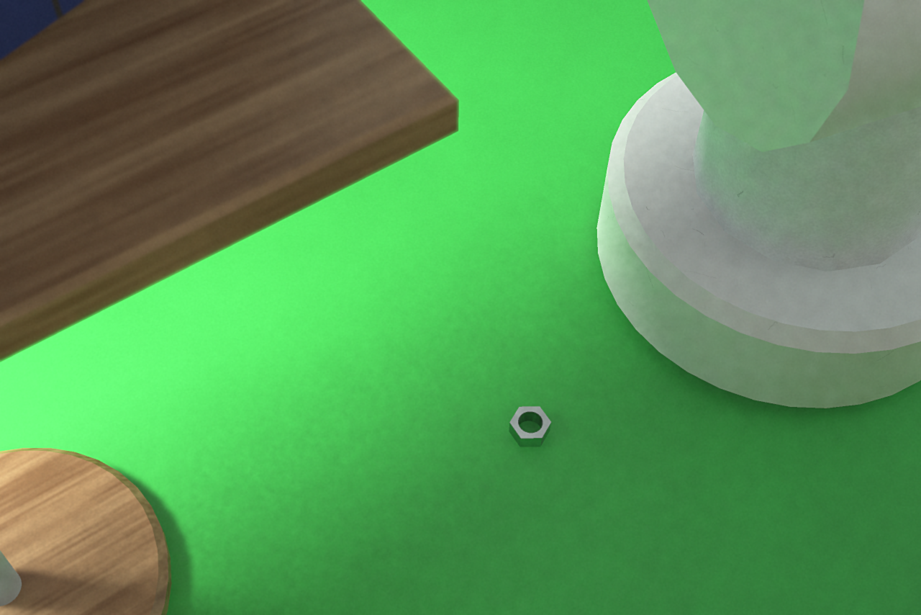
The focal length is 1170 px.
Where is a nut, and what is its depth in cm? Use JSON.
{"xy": [529, 416], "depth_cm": 31.6}
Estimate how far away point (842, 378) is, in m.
0.30
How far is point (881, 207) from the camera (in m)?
0.29
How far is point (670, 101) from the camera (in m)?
0.34
